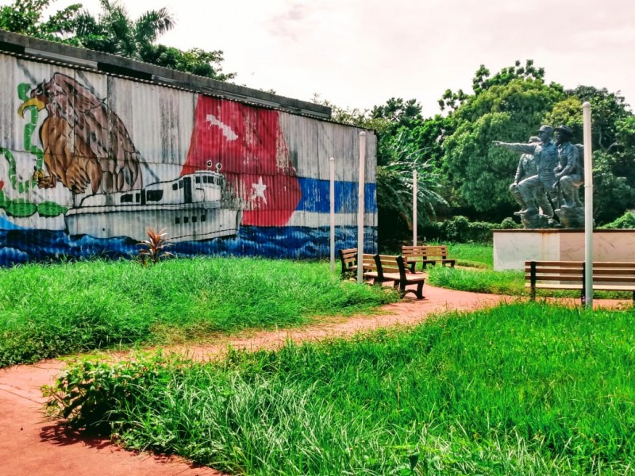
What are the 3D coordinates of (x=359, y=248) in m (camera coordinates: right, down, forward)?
(0.88, 0.22, 12.15)

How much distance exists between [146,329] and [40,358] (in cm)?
135

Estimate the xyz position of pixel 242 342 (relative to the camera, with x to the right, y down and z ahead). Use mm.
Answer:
(-922, 1284, 7172)

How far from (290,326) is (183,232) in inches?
374

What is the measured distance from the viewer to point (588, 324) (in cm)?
721

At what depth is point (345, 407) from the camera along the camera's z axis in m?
4.12

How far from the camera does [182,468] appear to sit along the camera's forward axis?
11.5 ft

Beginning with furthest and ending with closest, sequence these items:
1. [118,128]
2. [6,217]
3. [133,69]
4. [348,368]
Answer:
1. [133,69]
2. [118,128]
3. [6,217]
4. [348,368]

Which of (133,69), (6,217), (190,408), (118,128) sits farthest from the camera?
(133,69)

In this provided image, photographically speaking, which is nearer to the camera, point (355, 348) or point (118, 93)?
point (355, 348)

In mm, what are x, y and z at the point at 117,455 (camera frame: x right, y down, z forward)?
(-1274, 1391, 3723)

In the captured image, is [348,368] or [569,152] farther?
[569,152]

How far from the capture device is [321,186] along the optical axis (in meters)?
22.1

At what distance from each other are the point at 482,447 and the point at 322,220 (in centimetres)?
1890

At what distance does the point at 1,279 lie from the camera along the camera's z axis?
8812mm

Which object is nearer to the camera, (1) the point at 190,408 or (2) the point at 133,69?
(1) the point at 190,408

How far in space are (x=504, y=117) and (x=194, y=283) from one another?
33.5 metres

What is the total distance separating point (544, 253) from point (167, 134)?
1059 cm

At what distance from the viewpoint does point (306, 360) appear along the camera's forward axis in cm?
543

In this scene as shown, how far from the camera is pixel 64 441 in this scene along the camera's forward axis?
155 inches

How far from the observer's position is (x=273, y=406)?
4.04 m

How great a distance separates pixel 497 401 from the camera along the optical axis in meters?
4.10

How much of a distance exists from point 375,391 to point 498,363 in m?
1.49
